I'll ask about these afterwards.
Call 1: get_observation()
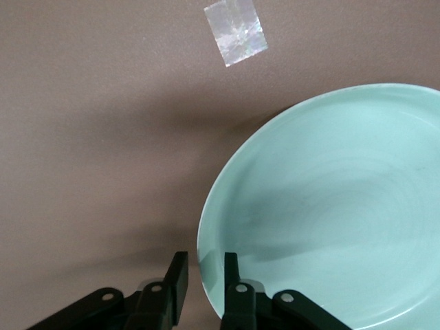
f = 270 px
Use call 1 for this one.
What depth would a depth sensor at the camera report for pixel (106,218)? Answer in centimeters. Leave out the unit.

16

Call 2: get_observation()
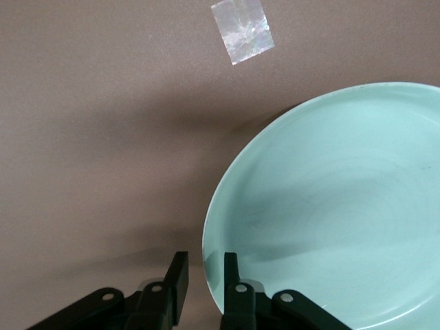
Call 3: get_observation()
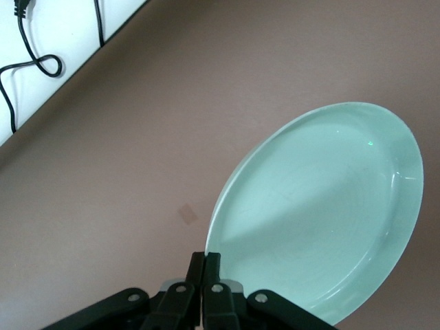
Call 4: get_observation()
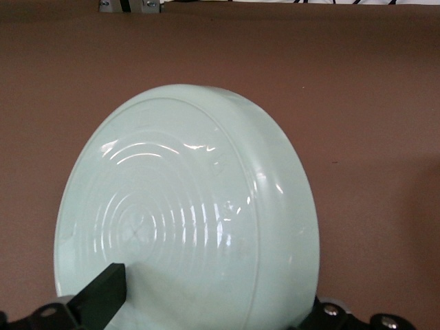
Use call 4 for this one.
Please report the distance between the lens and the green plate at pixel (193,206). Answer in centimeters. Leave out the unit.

12

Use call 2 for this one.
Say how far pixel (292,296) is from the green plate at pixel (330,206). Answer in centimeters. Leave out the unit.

7

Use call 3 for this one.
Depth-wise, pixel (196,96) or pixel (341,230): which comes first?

pixel (341,230)

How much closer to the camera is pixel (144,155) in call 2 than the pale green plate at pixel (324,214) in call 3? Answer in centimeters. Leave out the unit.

3

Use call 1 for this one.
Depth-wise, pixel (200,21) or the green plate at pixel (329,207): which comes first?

pixel (200,21)

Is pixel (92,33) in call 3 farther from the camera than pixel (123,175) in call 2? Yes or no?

Yes.

